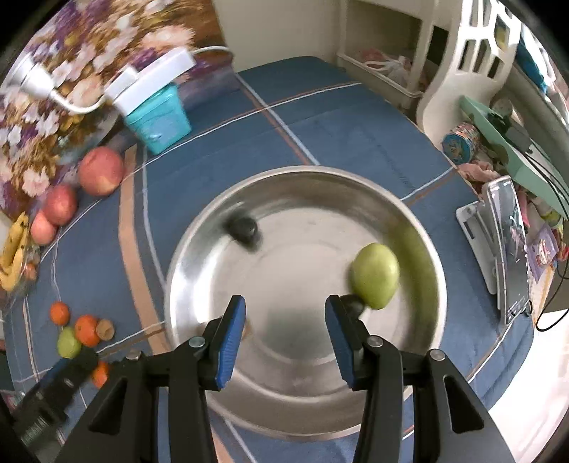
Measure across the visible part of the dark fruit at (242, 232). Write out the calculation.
True size ≈ 2.7 cm
Endpoints: (235, 241), (254, 219)
Size in pixels = √((254 − 235)² + (241 − 219)²) = 29 px
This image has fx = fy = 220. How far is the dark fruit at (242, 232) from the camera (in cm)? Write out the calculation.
Distance from the camera = focal length × true size ÷ size in pixels = 220 × 2.7 ÷ 29 = 20.5 cm
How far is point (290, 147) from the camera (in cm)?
24.7
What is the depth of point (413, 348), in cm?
14.8
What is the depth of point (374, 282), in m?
0.158
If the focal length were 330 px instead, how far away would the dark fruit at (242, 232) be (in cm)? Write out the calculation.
Distance from the camera = focal length × true size ÷ size in pixels = 330 × 2.7 ÷ 29 = 30.7 cm
